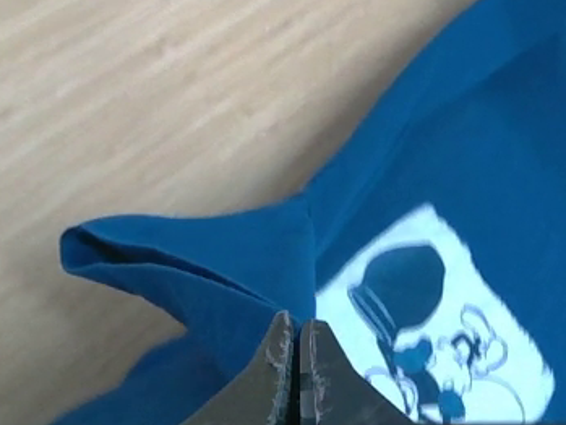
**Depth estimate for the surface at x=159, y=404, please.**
about 0.347 metres

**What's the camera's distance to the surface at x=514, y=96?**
about 0.499 metres

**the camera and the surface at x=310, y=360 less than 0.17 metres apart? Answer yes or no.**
yes

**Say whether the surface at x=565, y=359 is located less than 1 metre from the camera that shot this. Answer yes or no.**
yes

